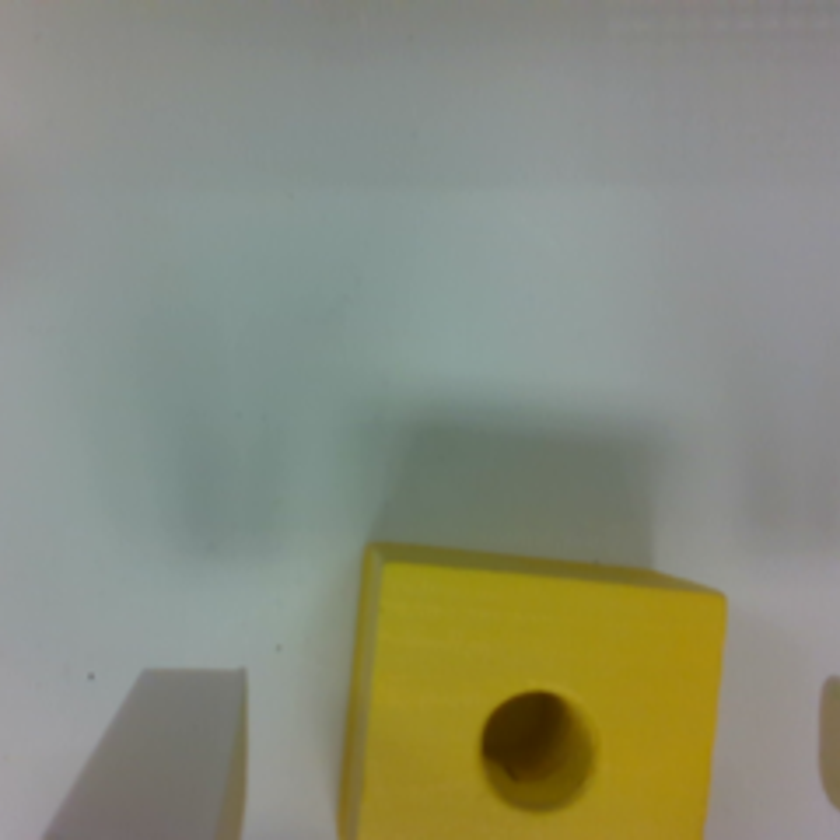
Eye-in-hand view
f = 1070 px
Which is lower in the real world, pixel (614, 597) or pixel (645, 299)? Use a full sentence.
Of pixel (614, 597) and pixel (645, 299), pixel (645, 299) is lower.
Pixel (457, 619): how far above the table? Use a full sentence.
Relative to the table, the height of pixel (457, 619) is 30 mm.
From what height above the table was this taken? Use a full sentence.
The camera is 178 mm above the table.
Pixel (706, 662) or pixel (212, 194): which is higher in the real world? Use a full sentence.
The one that's higher is pixel (706, 662).
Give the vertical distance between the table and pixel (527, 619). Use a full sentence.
Measured up from the table, pixel (527, 619) is at 30 mm.
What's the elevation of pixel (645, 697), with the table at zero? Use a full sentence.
Pixel (645, 697) is 31 mm above the table.
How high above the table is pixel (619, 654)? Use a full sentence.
Measured up from the table, pixel (619, 654) is at 31 mm.
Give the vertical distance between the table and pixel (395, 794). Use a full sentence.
Pixel (395, 794) is 30 mm above the table.
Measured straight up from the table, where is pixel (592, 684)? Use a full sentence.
Pixel (592, 684) is 30 mm above the table.
